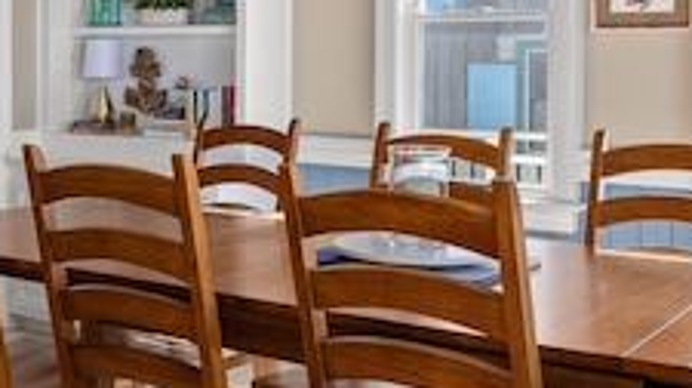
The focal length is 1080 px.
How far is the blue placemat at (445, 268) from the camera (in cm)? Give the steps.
Opposite edges: (317, 257), (498, 274)
Actual span ≈ 37.8 cm
Span in the image = √((498 − 317)² + (274 − 257)²) = 182 px
Depth = focal length × actual span / span in the image = 1080 × 37.8 / 182 = 224.3 cm
